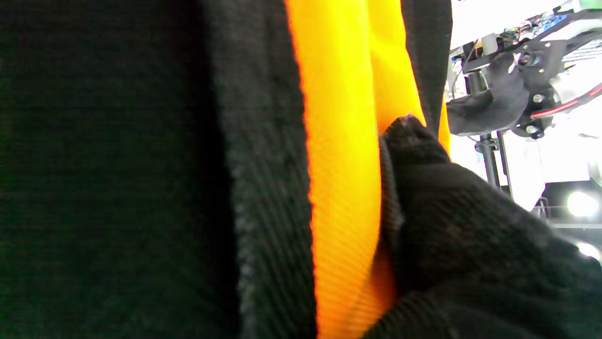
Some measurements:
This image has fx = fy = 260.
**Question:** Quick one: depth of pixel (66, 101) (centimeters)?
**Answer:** The camera is 4.7 cm from pixel (66, 101).

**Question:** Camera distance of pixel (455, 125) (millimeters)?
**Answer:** Estimated at 282 mm.

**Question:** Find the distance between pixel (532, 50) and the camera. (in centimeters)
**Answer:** I'd estimate 29.3 cm.

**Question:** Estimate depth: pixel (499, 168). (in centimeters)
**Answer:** It's 76.5 cm away.

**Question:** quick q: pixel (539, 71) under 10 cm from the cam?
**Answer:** No.

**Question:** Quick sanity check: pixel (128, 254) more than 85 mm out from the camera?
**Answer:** No.

